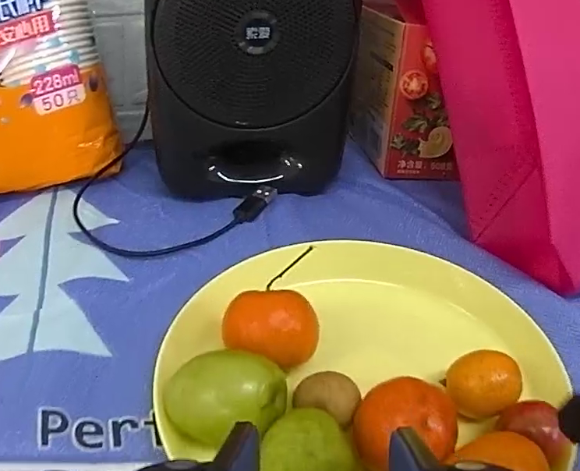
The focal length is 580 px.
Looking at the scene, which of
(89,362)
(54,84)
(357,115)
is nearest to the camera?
(89,362)

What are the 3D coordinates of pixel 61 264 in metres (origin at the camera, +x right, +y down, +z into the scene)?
(-0.127, 0.014, 0.307)

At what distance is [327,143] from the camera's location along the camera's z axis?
14.52 inches

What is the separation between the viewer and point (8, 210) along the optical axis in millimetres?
347

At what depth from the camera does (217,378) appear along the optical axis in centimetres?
21.2

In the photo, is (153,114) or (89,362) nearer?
(89,362)

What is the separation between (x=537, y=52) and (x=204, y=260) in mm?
213

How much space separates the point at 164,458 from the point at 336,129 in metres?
0.231

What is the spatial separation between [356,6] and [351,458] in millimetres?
255

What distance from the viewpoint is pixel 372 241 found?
31.0 centimetres

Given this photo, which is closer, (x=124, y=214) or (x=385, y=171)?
(x=124, y=214)

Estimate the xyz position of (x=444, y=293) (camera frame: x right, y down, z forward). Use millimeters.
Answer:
(81, 30, 298)

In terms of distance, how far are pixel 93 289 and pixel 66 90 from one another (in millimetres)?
140

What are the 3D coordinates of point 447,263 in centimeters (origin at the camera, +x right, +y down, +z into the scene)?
(8.3, 1.4, 29.9)

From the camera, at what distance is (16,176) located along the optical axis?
0.347m

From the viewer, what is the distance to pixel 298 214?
0.361 m

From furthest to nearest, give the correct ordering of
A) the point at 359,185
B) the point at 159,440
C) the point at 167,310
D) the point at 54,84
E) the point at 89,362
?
the point at 359,185, the point at 54,84, the point at 167,310, the point at 89,362, the point at 159,440

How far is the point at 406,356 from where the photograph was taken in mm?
271

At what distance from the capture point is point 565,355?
27.2 centimetres

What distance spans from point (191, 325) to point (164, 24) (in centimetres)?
17.1

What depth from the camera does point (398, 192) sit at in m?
0.386

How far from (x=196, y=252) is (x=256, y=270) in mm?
50
